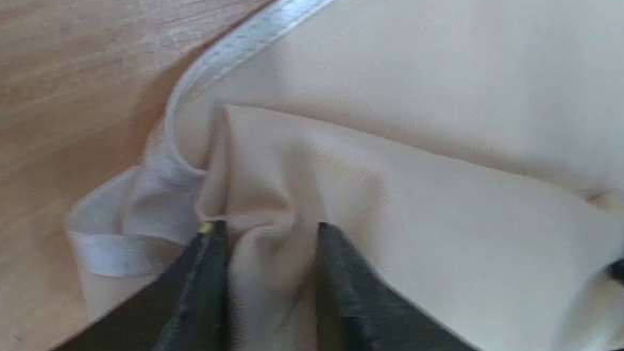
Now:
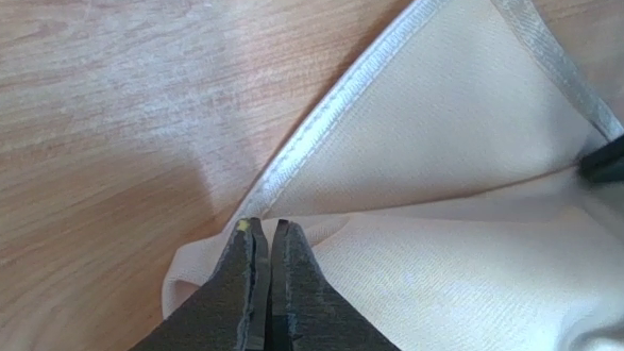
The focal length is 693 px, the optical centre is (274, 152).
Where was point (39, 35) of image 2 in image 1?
out of view
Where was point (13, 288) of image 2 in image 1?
out of view
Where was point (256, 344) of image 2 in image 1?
on the gripper
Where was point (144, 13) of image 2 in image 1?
out of view
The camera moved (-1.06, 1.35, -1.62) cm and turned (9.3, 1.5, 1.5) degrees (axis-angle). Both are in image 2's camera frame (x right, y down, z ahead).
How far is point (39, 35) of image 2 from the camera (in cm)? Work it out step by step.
In image 1: out of view, so can't triangulate
Depth ≈ 14.1 cm
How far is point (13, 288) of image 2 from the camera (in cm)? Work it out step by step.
In image 1: out of view, so can't triangulate
Depth ≈ 15.0 cm
